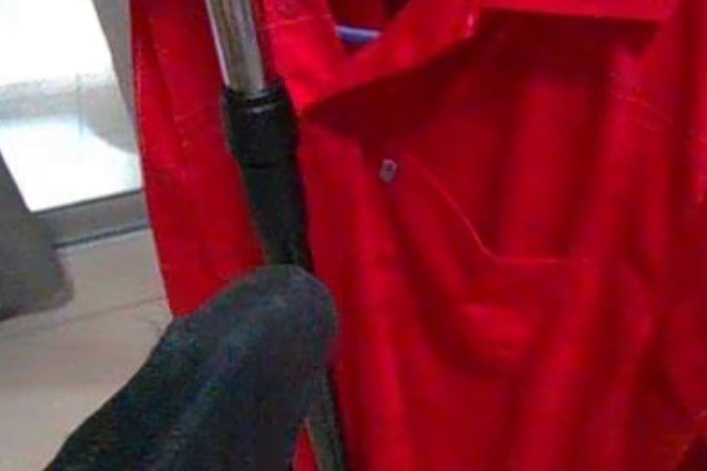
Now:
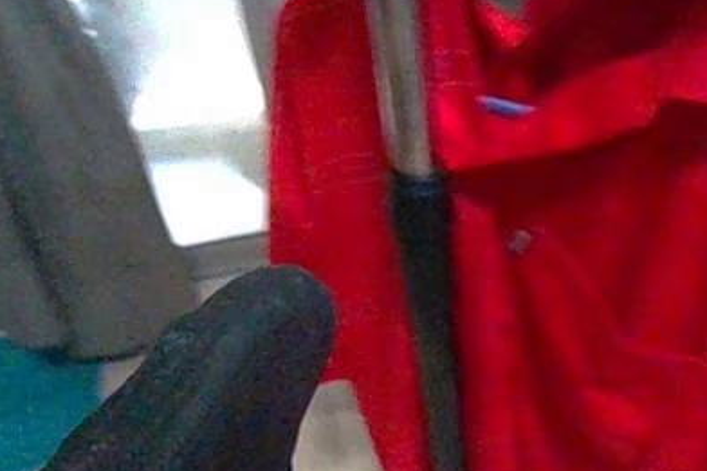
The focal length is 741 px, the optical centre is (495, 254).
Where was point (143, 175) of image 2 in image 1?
out of view
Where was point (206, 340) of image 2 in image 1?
on the gripper
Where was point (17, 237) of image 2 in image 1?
out of view
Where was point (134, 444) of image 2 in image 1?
on the gripper
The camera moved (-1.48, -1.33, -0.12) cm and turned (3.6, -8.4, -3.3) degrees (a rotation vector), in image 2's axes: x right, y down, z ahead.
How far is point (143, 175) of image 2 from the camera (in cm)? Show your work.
Match in image 1: out of view, so can't triangulate
Estimated depth ≈ 106.3 cm
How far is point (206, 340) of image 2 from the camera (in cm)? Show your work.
Match in image 1: it moves with the camera, so can't triangulate
Estimated depth ≈ 7.5 cm
